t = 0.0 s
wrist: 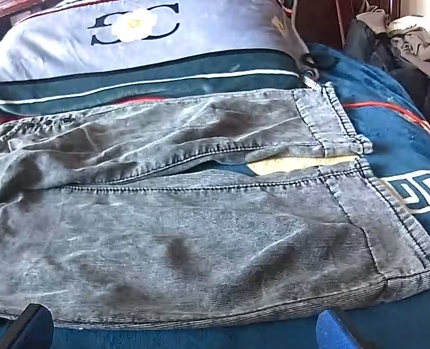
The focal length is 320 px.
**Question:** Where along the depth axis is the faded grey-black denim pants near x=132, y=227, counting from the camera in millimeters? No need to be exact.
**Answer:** 270 mm

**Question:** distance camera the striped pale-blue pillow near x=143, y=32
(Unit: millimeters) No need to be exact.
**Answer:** 524 mm

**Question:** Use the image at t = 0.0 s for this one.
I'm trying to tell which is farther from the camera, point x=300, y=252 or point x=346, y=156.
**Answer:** Point x=346, y=156

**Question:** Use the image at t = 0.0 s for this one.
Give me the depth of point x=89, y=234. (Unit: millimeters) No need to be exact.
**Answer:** 266 mm

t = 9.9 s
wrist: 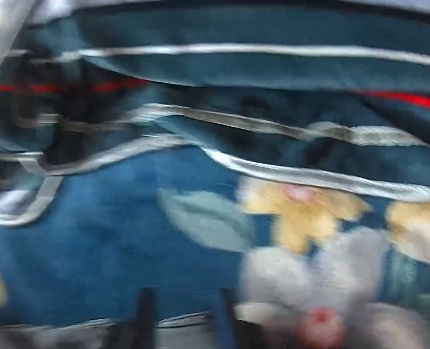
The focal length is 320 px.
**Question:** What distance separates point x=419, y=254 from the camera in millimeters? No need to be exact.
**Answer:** 139 mm

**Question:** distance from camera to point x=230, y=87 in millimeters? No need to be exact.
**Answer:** 226 mm

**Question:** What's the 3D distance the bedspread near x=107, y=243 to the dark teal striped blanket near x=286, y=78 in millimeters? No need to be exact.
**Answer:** 164 mm

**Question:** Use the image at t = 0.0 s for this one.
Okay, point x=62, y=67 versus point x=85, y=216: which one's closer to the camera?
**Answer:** Point x=85, y=216

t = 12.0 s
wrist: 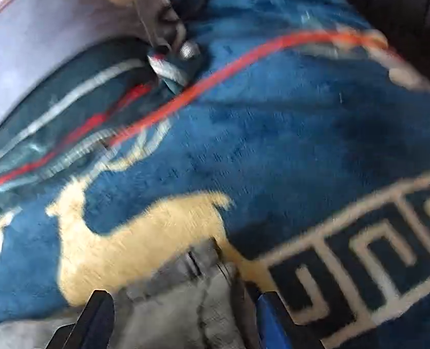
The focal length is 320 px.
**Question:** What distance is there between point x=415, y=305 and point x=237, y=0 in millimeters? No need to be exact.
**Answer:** 362 mm

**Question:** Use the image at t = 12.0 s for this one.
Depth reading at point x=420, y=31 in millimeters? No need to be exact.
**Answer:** 405 mm

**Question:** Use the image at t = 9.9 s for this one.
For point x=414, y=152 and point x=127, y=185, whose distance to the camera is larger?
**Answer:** Point x=127, y=185

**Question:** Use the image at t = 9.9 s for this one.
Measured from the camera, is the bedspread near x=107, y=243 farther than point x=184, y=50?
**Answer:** No

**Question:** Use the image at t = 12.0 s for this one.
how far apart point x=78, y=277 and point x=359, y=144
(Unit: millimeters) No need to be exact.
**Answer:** 219 mm

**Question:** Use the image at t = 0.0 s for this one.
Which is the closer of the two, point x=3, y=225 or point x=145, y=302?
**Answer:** Point x=145, y=302

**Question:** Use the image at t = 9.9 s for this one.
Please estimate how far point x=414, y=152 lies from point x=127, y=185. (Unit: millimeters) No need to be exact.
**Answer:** 192 mm

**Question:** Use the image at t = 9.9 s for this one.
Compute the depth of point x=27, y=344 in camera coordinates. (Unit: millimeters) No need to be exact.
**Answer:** 134 mm

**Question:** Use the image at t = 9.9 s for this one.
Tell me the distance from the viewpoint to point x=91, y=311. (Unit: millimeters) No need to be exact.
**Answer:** 168 mm

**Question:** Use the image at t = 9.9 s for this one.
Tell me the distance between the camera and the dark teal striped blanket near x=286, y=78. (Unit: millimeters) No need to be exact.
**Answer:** 208 mm

